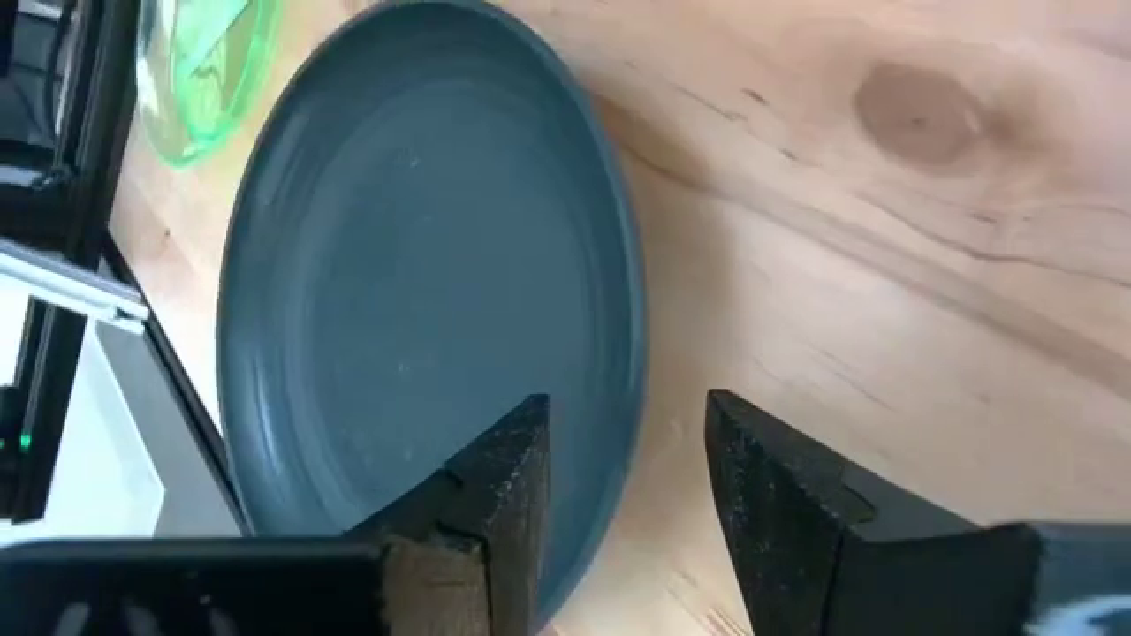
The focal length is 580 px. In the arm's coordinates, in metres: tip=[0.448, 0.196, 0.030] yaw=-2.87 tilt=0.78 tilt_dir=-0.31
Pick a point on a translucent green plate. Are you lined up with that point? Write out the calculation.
Translucent green plate: pixel (205, 37)
Where the gripper would land if it went straight down: (711, 402)
Gap right in the picture ≈ -0.296 m
Gap up in the picture ≈ 0.183 m
Picture right, in the arm's axes = (cos(yaw), sin(yaw)) = (cos(-2.87), sin(-2.87)) = (-0.963, -0.268)
Picture up, in the arm's axes = (-sin(yaw), cos(yaw)) = (0.268, -0.963)
Move = gap right * picture right + gap up * picture up = -0.296 * (-0.963, -0.268) + 0.183 * (0.268, -0.963) = (0.334, -0.097) m
Goal = tip + move = (0.448, 0.196) + (0.334, -0.097) = (0.782, 0.099) m
Distance to move = sqrt(0.334^2 + (-0.097)^2) = 0.348 m
Lined up (within 0.02 m)? 0.348 >= 0.02, so no
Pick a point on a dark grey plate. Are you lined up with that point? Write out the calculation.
Dark grey plate: pixel (433, 285)
Where the gripper would land if it went straight down: (711, 402)
Gap right in the picture ≈ -0.092 m
Gap up in the picture ≈ 0.033 m
Picture right, in the arm's axes = (cos(yaw), sin(yaw)) = (cos(-2.87), sin(-2.87)) = (-0.963, -0.268)
Picture up, in the arm's axes = (-sin(yaw), cos(yaw)) = (0.268, -0.963)
Move = gap right * picture right + gap up * picture up = -0.092 * (-0.963, -0.268) + 0.033 * (0.268, -0.963) = (0.097, -0.007) m
Goal = tip + move = (0.448, 0.196) + (0.097, -0.007) = (0.545, 0.189) m
Distance to move = sqrt(0.097^2 + (-0.007)^2) = 0.097 m
Lined up (within 0.02 m)? 0.097 >= 0.02, so no
